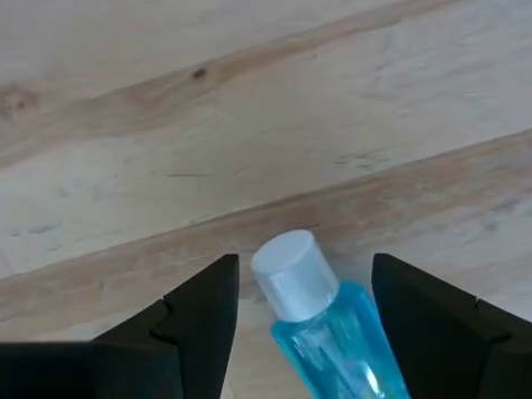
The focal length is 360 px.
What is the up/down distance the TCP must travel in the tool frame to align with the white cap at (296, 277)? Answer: Estimate: 0.3 in down.
